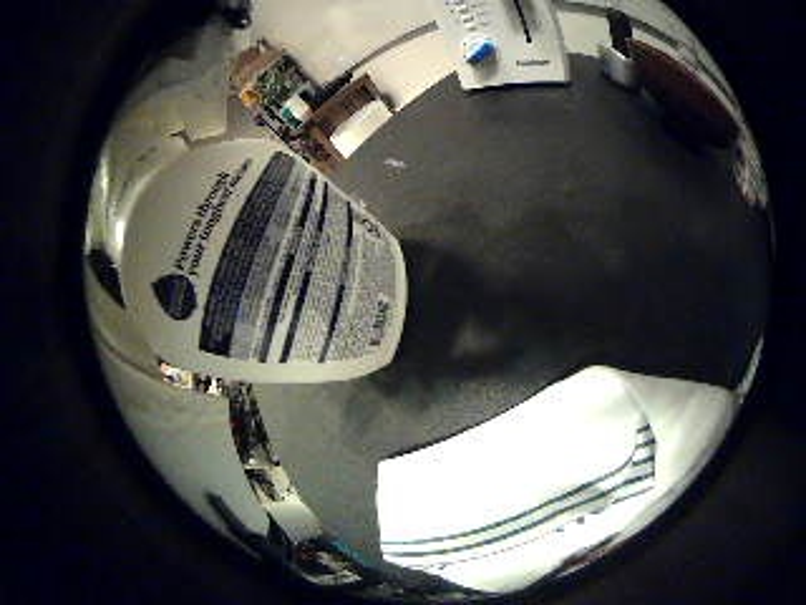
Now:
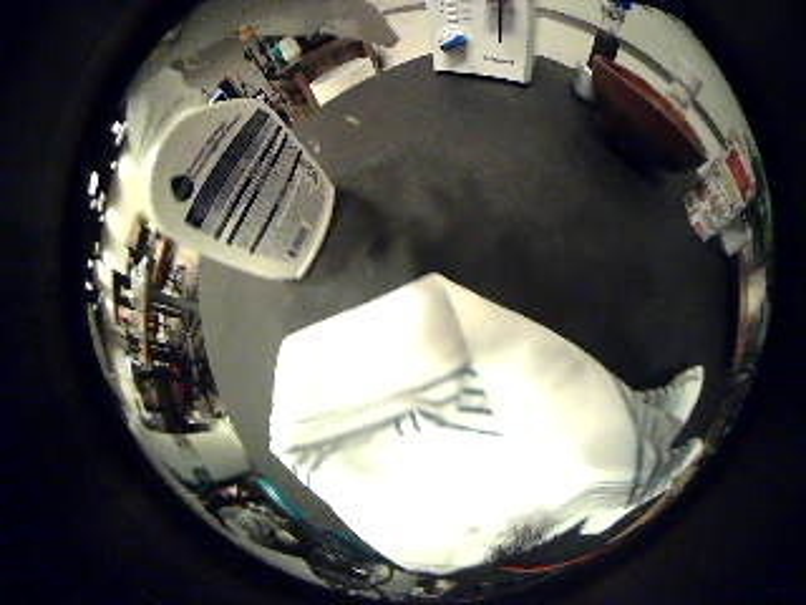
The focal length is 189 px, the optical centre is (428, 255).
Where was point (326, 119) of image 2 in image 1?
[360, 167]
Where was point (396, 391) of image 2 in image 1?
[552, 496]
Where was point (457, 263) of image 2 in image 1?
[602, 328]
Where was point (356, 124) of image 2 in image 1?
[399, 166]
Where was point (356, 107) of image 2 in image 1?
[392, 146]
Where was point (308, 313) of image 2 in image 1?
[404, 422]
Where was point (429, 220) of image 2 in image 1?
[551, 276]
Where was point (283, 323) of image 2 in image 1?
[368, 431]
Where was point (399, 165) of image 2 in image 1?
[478, 205]
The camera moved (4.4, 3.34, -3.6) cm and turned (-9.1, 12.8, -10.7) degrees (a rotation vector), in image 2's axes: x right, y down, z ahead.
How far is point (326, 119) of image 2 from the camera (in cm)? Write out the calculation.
Same point in image 1: (360, 167)
Lens distortion: too large to triangulate
Depth ≈ 24.4 cm
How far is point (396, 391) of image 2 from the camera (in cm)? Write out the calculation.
Same point in image 1: (552, 496)
Lens distortion: too large to triangulate
Depth ≈ 9.1 cm
